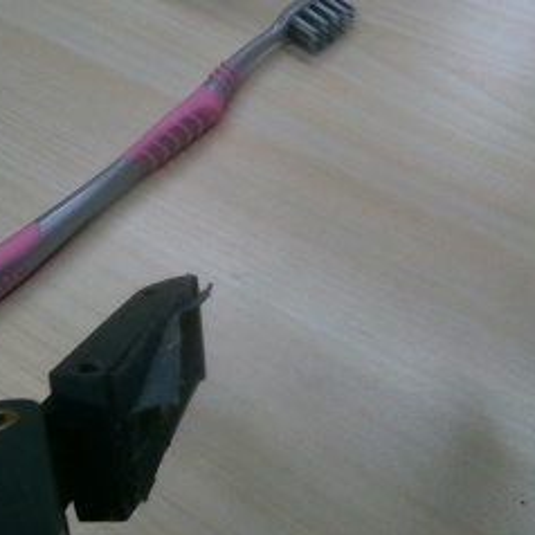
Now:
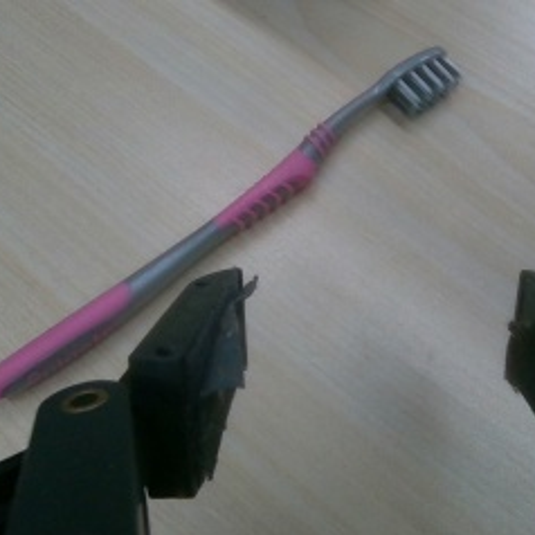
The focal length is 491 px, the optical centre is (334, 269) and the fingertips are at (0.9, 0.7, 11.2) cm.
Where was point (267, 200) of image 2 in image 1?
[177, 132]
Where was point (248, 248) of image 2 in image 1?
[166, 187]
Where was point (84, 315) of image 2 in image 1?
out of view
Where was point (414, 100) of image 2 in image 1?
[312, 32]
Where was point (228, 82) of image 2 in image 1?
[132, 41]
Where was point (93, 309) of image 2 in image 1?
out of view
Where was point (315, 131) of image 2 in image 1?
[219, 69]
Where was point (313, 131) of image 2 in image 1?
[217, 69]
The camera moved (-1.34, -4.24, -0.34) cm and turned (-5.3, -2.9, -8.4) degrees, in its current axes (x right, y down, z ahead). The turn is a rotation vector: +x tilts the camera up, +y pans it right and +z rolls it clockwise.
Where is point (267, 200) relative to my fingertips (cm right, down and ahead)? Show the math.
Same point in image 1: (177, 132)
Lens distortion: small
Without the rotation = (177, 132) rotated by (5.3, 2.9, 8.4) degrees = (225, 64)
Shift in y = 64 - 200 = -136 px
Pixels from centre = 64 - 269 = -205 px
Depth = (focal length * move down - pixels from centre * move ahead) / shift = (491 * (-4.24) - (-205) * (-0.34)) / (-136) = (-2081.84 - 69.7) / (-136) = -2151.54 / (-136) = 15.8 cm
Right of the camera = (x - centre x) * depth / focal length = (267 - 334) * 15.8 / 491 = -2.2 cm
Down from the camera = (y - centre y) * depth / focal length = (200 - 269) * 15.8 / 491 = -2.2 cm
Offset = (right, down, depth) - fingertips = (-2.2, -2.2, 15.8) - (0.9, 0.7, 11.2) = (-3.1, -2.9, 4.6) cm
If I closed now, would that point be between the fingertips? no
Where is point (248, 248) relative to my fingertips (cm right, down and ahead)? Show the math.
Same point in image 1: (166, 187)
Lens distortion: small
Without the rotation = (166, 187) rotated by (5.3, 2.9, 8.4) degrees = (207, 119)
Shift in y = 119 - 248 = -129 px
Pixels from centre = 119 - 269 = -150 px
Depth = (focal length * move down - pixels from centre * move ahead) / shift = (491 * (-4.24) - (-150) * (-0.34)) / (-129) = (-2081.84 - 51) / (-129) = -2132.84 / (-129) = 16.5 cm
Right of the camera = (x - centre x) * depth / focal length = (248 - 334) * 16.5 / 491 = -2.9 cm
Down from the camera = (y - centre y) * depth / focal length = (248 - 269) * 16.5 / 491 = -0.7 cm
Offset = (right, down, depth) - fingertips = (-2.9, -0.7, 16.5) - (0.9, 0.7, 11.2) = (-3.8, -1.4, 5.3) cm
If I closed now, would that point be between the fingertips? no
